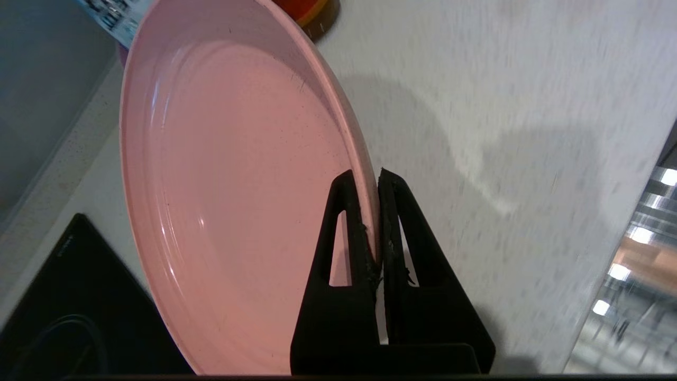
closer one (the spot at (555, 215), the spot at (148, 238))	the spot at (555, 215)
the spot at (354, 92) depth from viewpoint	31.4 centimetres
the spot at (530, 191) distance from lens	20.9 centimetres
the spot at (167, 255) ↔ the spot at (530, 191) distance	24.0 centimetres
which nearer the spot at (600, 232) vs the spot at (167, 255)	the spot at (600, 232)
